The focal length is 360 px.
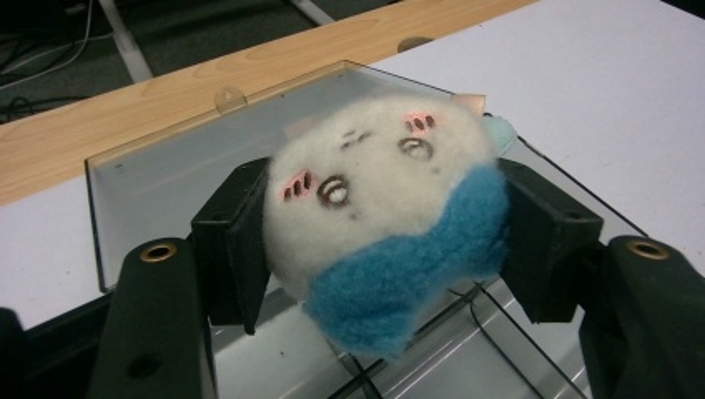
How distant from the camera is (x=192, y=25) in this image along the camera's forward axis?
162.2 cm

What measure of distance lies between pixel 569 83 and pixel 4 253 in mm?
375

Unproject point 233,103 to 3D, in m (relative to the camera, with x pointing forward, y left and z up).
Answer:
(0.243, 0.080, 0.065)

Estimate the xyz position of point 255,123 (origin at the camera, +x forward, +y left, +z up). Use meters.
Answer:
(0.236, 0.064, 0.050)

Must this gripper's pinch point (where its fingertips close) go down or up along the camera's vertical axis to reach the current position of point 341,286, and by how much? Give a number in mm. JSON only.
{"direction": "down", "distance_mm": 22}

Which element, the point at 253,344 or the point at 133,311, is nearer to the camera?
the point at 133,311

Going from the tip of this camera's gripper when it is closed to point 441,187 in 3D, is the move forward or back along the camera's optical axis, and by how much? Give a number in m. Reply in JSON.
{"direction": "back", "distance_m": 0.035}

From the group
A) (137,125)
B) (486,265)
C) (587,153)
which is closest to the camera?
(486,265)

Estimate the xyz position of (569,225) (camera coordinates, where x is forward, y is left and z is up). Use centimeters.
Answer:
(6.4, -3.8, -0.5)

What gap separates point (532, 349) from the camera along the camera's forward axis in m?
0.157

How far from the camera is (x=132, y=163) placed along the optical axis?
20.6 cm

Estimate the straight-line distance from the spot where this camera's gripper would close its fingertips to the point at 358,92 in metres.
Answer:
0.166

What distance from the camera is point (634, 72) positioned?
29.3cm

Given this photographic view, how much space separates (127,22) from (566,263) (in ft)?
6.708

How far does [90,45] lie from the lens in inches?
57.54

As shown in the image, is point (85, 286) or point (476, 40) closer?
point (85, 286)

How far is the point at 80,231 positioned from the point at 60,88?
4.936ft

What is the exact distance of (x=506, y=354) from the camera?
0.508ft

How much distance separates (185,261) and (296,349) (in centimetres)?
9.9

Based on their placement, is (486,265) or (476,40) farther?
(476,40)

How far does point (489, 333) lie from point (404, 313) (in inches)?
4.15

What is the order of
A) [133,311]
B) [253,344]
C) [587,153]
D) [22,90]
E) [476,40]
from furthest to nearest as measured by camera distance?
[22,90] > [476,40] > [587,153] > [253,344] > [133,311]

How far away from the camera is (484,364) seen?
0.502ft

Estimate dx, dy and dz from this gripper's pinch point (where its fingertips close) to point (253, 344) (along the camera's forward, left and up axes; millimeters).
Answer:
(46, 47, -67)

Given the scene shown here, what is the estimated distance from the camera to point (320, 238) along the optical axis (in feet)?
0.242

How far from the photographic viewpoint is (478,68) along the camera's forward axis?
286 millimetres
